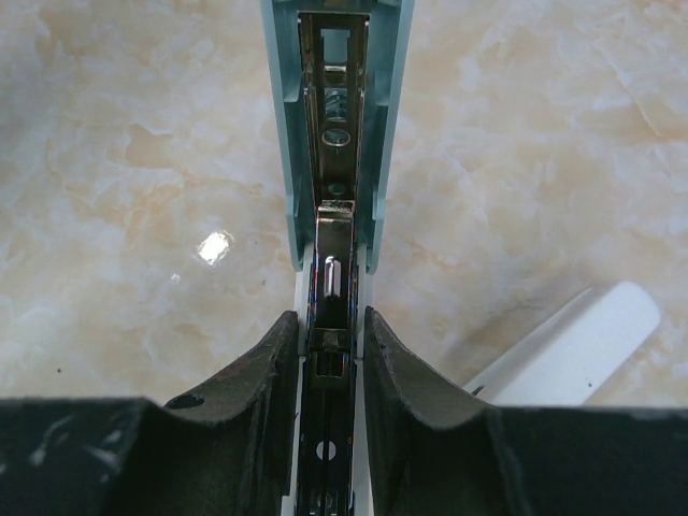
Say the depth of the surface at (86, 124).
About 27.7 cm.

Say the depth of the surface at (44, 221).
About 26.4 cm.

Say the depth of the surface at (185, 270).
About 25.1 cm.

